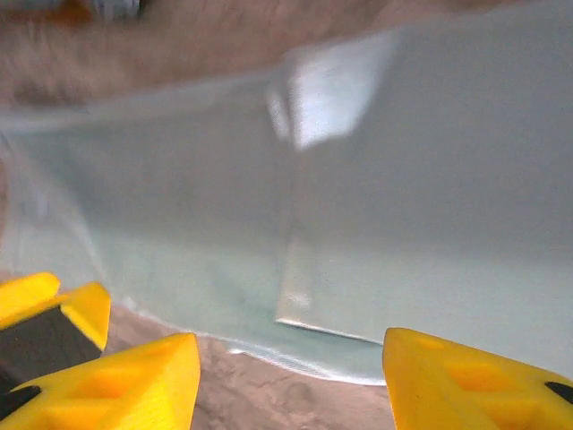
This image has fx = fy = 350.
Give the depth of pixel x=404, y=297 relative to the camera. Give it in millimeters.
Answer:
I'd say 277 millimeters.
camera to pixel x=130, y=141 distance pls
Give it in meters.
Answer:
0.371 meters.
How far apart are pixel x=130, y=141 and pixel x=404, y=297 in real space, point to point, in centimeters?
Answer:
Just about 31.2 centimeters.
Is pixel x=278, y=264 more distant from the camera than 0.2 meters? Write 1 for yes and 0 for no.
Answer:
1
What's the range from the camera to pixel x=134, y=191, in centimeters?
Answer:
I'd estimate 37.5 centimeters.
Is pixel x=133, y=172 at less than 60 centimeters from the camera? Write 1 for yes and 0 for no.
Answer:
1
